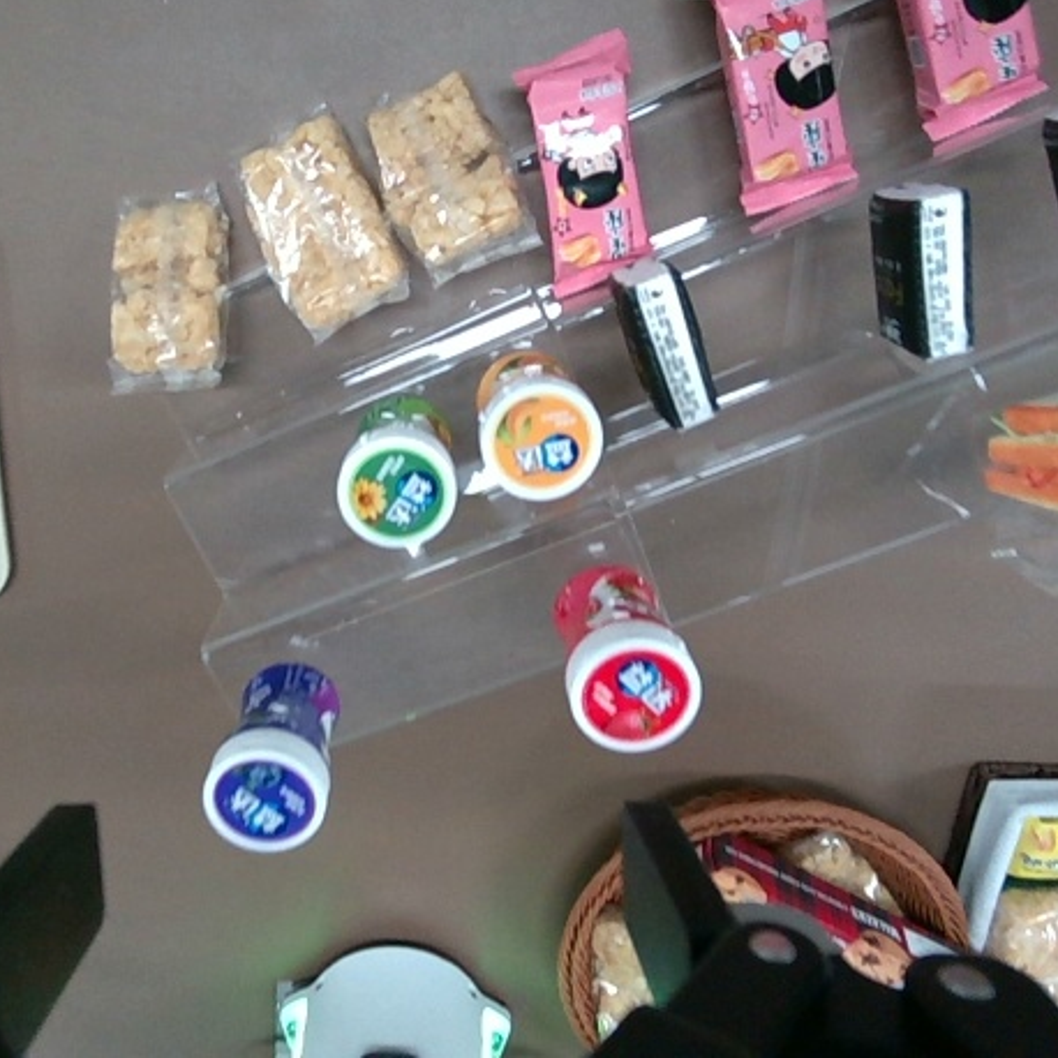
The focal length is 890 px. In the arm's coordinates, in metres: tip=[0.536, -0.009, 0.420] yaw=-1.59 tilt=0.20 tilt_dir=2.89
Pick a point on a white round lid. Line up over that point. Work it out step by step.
White round lid: pixel (398, 467)
Going straight down, the gripper lands at: (432, 436)
Gap right in the image ≈ -0.016 m
Gap up in the image ≈ -0.013 m
Image right, in the arm's axes = (cos(yaw), sin(yaw)) = (cos(-1.59), sin(-1.59)) = (-0.019, -1.000)
Image up, in the arm's axes = (-sin(yaw), cos(yaw)) = (1.000, -0.019)
Move = gap right × image right + gap up × image up = -0.016 × (-0.019, -1.000) + (-0.013) × (1.000, -0.019) = (-0.013, 0.016) m
Target = tip + move = (0.536, -0.009) + (-0.013, 0.016) = (0.523, 0.007) m
Distance to move = √((-0.013)² + 0.016²) = 0.021 m
Lined up to begin with (within 0.02 m)? 0.021 ≥ 0.02, so no
